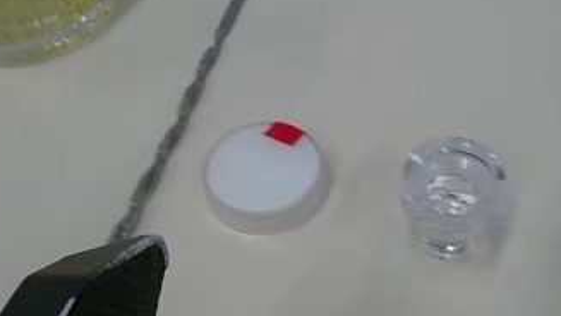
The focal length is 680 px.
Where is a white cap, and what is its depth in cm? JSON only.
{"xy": [266, 172], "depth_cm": 21.1}
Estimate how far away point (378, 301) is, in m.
0.19
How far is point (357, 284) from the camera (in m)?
0.20
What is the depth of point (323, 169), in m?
0.21
